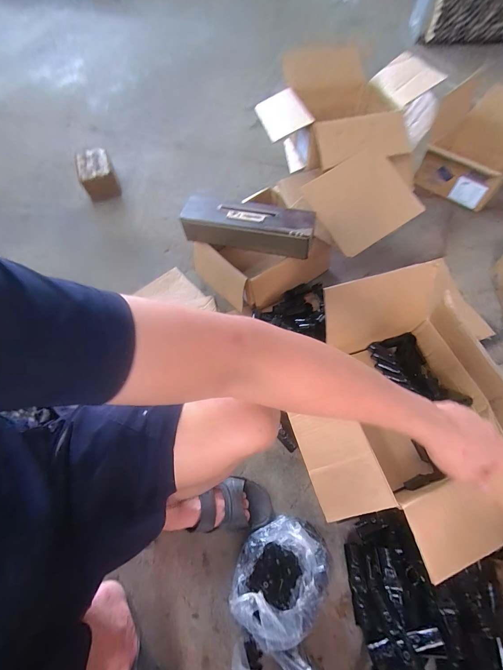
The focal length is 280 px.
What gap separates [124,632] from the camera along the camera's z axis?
49.5 cm

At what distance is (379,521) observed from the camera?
22.27 inches

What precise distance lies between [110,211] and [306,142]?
939 mm

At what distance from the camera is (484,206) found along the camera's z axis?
111.1 cm

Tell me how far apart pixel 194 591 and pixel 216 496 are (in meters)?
0.19

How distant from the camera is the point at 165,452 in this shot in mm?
341

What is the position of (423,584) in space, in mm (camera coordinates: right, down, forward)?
(332, 482, 517)

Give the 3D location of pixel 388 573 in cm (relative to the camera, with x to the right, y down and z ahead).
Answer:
(26.7, 46.6, 52.5)

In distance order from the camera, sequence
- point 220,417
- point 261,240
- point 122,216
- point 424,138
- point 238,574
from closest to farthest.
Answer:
point 220,417 < point 238,574 < point 261,240 < point 424,138 < point 122,216

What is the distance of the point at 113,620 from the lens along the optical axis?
0.50 metres

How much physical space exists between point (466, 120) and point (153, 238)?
1401 millimetres

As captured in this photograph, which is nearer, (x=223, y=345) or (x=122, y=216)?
(x=223, y=345)

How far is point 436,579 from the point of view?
453 millimetres

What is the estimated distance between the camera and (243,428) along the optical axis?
33.0 cm

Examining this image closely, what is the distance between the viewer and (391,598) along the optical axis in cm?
50.9

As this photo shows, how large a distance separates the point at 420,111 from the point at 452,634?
1.55 meters

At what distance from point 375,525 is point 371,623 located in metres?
0.16

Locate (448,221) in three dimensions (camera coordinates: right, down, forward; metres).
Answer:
(0.754, -0.429, 1.081)

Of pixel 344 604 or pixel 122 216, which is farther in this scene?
pixel 122 216

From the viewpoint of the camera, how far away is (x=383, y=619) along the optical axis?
0.50 m

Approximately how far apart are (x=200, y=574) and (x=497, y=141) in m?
1.89

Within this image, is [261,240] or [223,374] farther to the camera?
[261,240]

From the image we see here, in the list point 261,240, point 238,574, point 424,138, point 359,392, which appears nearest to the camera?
point 359,392
